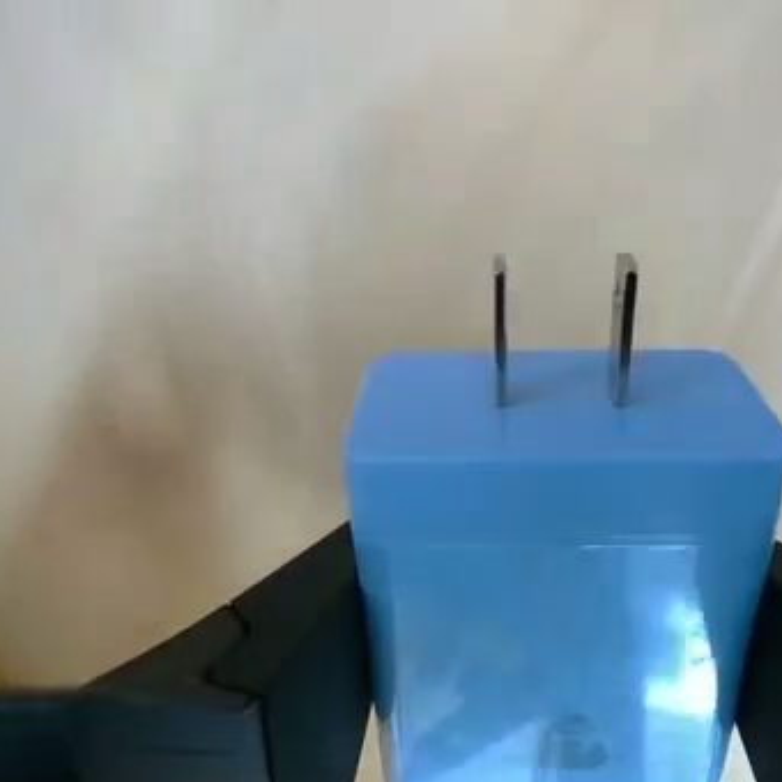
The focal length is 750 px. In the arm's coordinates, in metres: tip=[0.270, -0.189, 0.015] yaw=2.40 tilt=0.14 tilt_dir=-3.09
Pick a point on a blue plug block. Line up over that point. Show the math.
Blue plug block: at (562, 573)
Spot straight below the gripper: (540, 546)
Gap right in the picture ~ -0.002 m
Gap up in the picture ~ 0.010 m, after correcting for the viewing angle (in raw pixels, the point is below the landing spot)
Picture right, in the arm's axes = (cos(yaw), sin(yaw)) = (cos(2.40), sin(2.40)) = (-0.737, 0.675)
Picture up, in the arm's axes = (-sin(yaw), cos(yaw)) = (-0.675, -0.737)
Move = gap right * picture right + gap up * picture up = -0.002 * (-0.737, 0.675) + 0.010 * (-0.675, -0.737) = (-0.005, -0.009) m
Goal = tip + move = (0.270, -0.189) + (-0.005, -0.009) = (0.265, -0.198) m
Length of the move = sqrt((-0.005)**2 + (-0.009)**2) = 0.010 m
Lined up before moving (within 0.02 m)? 0.010 < 0.02, so yes
